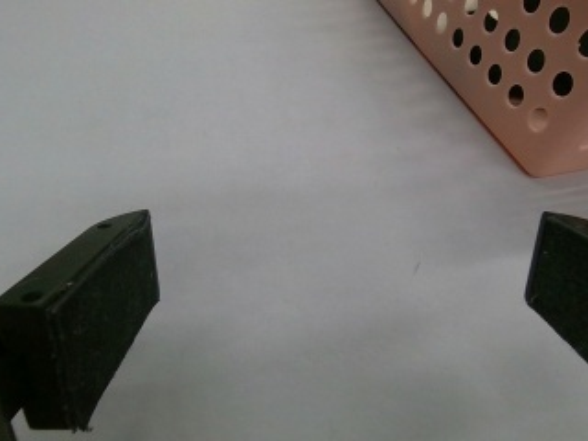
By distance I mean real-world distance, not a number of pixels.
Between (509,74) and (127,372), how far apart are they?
188mm

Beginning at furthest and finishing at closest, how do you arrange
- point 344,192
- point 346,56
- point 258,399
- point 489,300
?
point 346,56 > point 344,192 > point 489,300 > point 258,399

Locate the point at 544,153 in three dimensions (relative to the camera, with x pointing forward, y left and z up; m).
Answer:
(0.167, -0.107, 0.029)

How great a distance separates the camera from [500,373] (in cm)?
12.3

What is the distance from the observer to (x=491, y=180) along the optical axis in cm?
17.3

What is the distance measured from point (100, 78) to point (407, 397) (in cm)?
18.3

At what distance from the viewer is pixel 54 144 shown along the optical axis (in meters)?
0.162

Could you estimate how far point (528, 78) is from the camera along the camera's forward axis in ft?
0.541

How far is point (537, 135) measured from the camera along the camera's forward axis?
0.550ft

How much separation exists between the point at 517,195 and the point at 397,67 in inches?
3.81

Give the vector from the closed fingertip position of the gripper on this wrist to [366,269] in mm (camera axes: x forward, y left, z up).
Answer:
(28, -14, -10)

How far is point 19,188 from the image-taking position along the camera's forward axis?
148 mm

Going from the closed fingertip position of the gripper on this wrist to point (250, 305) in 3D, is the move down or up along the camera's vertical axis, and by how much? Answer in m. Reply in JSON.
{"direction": "down", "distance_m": 0.020}

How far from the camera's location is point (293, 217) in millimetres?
152

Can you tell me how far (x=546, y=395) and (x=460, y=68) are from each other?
0.499 ft

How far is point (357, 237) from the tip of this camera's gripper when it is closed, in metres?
0.038

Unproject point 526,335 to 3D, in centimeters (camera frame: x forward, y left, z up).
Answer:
(13.1, -7.8, -3.9)

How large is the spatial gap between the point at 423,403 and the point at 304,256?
60mm

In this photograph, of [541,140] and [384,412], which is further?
[541,140]

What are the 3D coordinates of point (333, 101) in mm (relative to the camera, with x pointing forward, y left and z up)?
(195, -19, 58)

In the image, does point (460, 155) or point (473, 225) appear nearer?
point (473, 225)

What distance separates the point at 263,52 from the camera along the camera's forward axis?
0.699 ft

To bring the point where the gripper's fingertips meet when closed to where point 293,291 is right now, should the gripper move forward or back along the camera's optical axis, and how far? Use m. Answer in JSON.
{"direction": "forward", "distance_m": 0.021}

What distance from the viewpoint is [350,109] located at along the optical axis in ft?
0.632

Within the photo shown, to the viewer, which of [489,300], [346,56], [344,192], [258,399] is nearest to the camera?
[258,399]

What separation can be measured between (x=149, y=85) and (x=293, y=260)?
4.41 inches

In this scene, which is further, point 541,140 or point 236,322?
point 541,140
